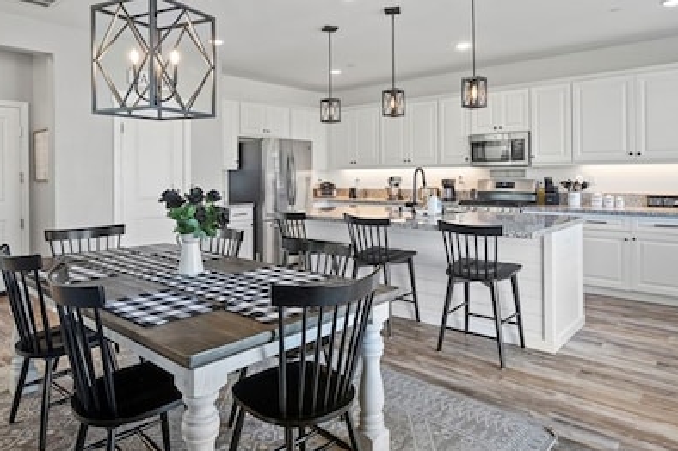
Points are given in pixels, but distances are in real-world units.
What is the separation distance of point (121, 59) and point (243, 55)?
4.52ft

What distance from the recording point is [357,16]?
432cm

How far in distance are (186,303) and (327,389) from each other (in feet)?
2.26

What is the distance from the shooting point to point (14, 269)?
2.20 meters

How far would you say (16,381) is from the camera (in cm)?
289

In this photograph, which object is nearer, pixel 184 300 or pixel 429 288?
pixel 184 300

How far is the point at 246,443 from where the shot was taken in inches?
98.6

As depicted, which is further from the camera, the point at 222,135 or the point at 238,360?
the point at 222,135

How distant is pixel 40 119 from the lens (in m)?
5.10

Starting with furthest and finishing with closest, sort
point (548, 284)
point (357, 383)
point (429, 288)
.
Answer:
point (429, 288) → point (548, 284) → point (357, 383)

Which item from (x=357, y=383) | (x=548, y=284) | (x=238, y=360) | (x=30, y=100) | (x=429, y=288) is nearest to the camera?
(x=238, y=360)

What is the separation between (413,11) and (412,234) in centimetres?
197

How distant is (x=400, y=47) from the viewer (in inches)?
213

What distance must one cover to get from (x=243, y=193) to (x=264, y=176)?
1.19ft

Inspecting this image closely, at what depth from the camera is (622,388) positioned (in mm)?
3071

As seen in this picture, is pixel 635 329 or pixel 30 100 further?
pixel 30 100

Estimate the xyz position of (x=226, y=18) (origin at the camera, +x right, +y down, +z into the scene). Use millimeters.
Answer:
(-1025, -1890, 4293)

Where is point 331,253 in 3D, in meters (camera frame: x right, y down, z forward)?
(-0.04, 0.15, 2.79)

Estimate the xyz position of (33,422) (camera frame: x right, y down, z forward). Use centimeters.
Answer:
(-160, 102, 271)

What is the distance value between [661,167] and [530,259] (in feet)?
9.23

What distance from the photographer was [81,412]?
1.87 meters

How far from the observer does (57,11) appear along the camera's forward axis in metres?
4.07

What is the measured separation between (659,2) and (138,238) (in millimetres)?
5412
